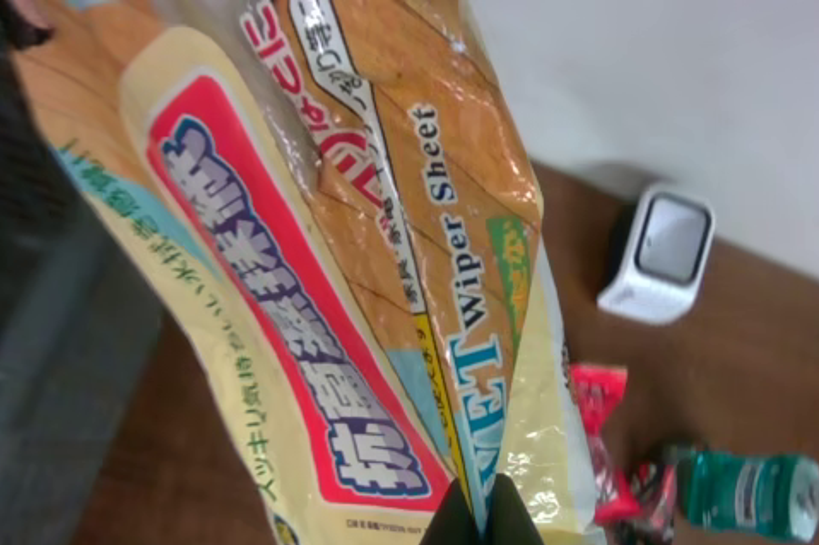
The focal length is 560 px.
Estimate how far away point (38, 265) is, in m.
0.420
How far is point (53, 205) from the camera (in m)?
0.435
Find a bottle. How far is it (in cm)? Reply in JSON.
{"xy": [765, 496], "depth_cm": 47.5}
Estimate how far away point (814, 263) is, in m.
0.685
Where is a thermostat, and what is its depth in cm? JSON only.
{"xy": [665, 229], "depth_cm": 55.9}
